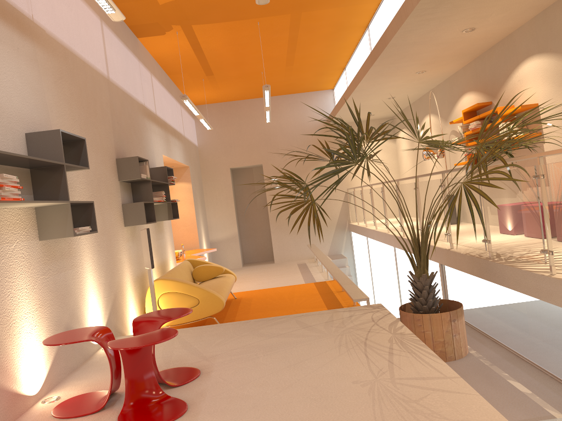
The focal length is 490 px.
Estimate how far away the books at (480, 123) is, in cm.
730.1
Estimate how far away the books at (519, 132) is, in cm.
624.8
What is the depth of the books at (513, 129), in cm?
632.1
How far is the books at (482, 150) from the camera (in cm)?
725.8
